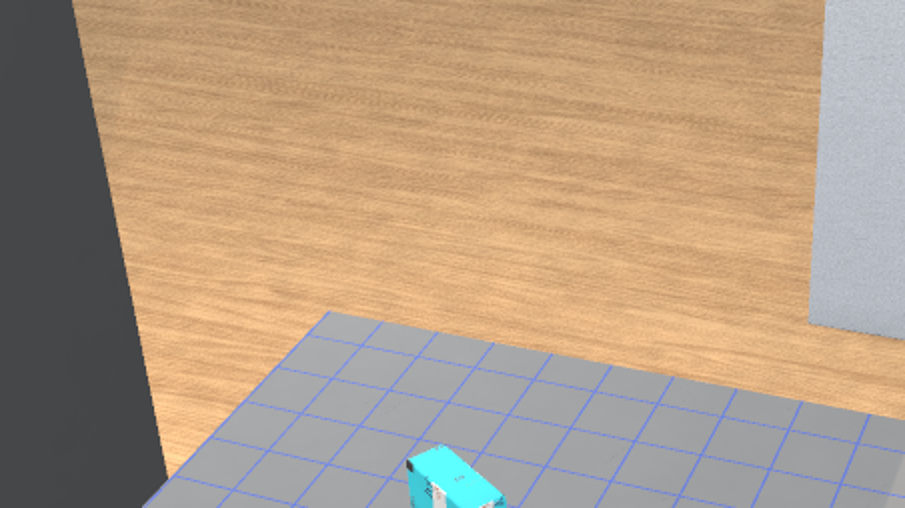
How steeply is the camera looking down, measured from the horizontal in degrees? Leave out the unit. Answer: 30
